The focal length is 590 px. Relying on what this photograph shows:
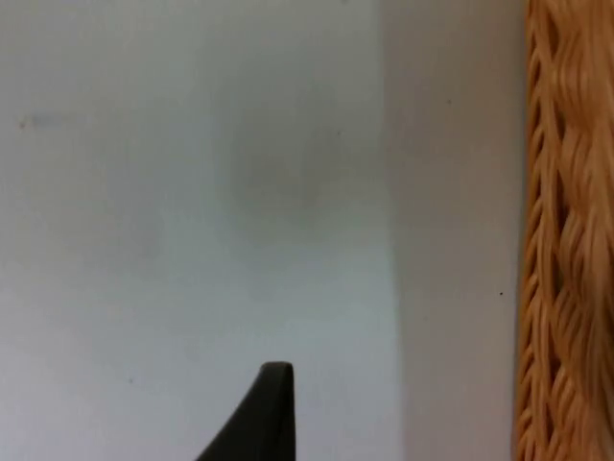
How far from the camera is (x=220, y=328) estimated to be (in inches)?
6.78

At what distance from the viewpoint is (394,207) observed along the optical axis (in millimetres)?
179

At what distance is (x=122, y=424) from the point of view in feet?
0.559

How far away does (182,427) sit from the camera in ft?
0.580

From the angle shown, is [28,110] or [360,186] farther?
[360,186]

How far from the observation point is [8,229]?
14.9 centimetres

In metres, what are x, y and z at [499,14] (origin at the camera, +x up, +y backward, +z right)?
(0.065, -0.172, 0.055)

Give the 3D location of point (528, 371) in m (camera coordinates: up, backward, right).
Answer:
(-0.044, -0.200, 0.073)

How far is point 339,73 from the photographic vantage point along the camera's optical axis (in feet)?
0.535

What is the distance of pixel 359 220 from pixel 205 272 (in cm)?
4.8

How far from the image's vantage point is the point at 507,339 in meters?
0.204

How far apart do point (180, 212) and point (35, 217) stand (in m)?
0.036

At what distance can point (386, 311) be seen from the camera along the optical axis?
7.37 inches

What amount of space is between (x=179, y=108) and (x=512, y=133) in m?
0.101

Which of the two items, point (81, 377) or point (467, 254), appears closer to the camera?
point (81, 377)

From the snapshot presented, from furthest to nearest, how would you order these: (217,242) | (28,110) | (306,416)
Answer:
(306,416) → (217,242) → (28,110)

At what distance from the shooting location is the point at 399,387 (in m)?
0.196

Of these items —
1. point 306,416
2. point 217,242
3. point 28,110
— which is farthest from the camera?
point 306,416

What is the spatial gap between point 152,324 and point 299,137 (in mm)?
67

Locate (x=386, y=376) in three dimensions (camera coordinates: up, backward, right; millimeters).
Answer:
(-44, -194, 25)

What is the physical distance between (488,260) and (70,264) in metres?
0.127

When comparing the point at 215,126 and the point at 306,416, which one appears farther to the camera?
the point at 306,416

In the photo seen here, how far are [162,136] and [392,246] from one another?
0.248ft
